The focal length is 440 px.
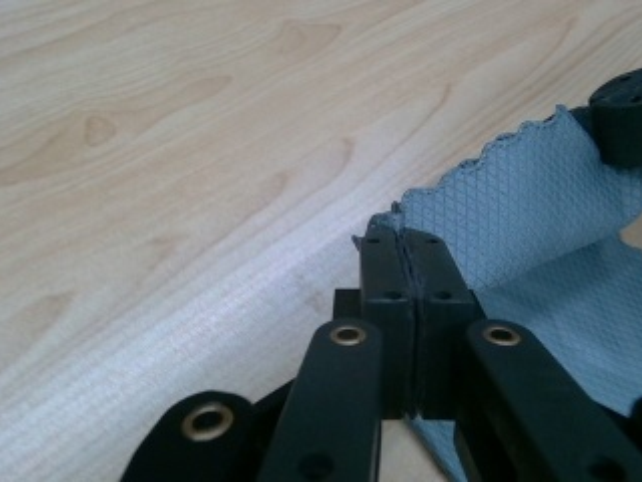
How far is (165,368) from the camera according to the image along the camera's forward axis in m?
0.133

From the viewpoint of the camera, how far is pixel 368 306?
0.258 feet

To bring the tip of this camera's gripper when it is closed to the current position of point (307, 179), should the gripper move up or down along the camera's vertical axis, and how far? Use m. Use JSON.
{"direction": "up", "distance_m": 0.032}

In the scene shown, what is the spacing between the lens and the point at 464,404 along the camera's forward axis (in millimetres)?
72

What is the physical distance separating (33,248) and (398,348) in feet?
0.428

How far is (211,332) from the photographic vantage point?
0.459 feet

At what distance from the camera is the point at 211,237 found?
0.513 ft

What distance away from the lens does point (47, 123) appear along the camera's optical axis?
175 mm

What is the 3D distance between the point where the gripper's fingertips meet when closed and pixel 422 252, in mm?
19

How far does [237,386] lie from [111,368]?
0.037 meters

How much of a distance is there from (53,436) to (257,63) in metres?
0.163

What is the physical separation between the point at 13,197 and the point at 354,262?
120mm

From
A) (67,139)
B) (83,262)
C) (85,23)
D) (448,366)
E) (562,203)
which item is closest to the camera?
(448,366)

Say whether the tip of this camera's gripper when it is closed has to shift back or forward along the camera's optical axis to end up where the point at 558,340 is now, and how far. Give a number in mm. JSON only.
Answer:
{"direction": "forward", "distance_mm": 23}

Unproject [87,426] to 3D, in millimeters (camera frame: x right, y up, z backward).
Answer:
(-64, -51, -124)

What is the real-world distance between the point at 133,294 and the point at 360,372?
10.4cm

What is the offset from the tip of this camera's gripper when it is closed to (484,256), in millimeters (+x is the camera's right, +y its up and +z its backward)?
(27, 3, -5)

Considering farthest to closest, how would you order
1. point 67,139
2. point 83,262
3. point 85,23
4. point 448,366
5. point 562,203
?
point 85,23 → point 67,139 → point 83,262 → point 562,203 → point 448,366

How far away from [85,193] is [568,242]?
16.5 cm

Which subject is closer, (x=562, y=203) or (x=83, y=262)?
(x=562, y=203)

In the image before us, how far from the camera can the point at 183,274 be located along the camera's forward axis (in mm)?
149

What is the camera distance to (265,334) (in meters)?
0.141

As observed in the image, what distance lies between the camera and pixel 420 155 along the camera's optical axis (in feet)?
0.604

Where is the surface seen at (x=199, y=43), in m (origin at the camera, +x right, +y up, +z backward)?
(-0.056, 0.092, -0.207)

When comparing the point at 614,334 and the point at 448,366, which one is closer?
the point at 448,366

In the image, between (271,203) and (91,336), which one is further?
(271,203)

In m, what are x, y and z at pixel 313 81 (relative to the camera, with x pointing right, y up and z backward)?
(-0.003, 0.073, -0.201)
